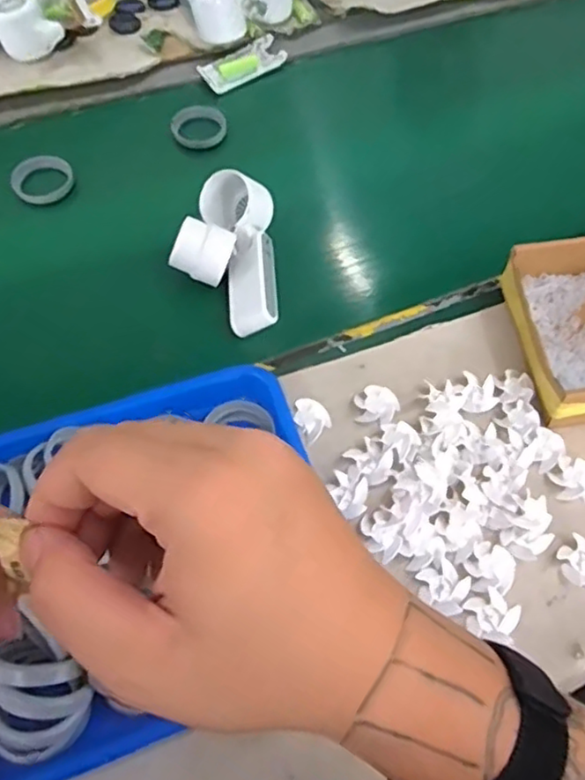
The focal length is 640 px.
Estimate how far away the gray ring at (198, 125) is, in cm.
74.4
